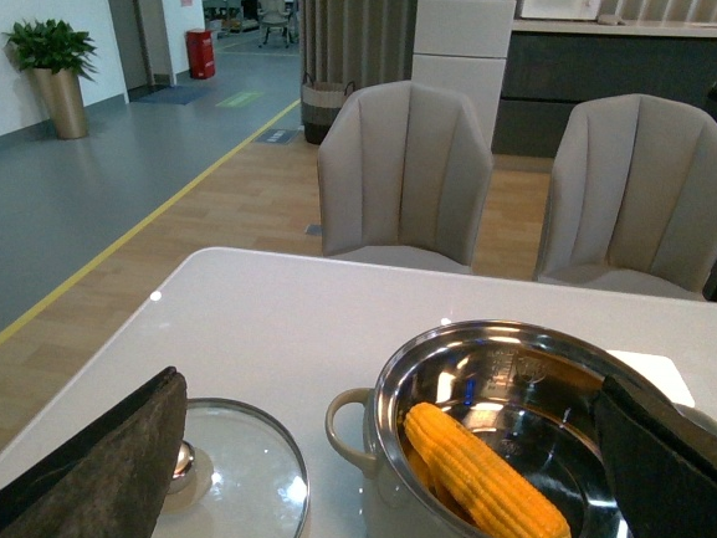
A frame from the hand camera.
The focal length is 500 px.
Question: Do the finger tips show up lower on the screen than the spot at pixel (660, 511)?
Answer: No.

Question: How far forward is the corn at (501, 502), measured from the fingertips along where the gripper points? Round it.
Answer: Around 14 cm to go.

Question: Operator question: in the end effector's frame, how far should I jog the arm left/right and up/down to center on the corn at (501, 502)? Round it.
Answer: Move 10 cm right and 24 cm down.

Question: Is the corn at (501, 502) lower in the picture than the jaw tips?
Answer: Yes.

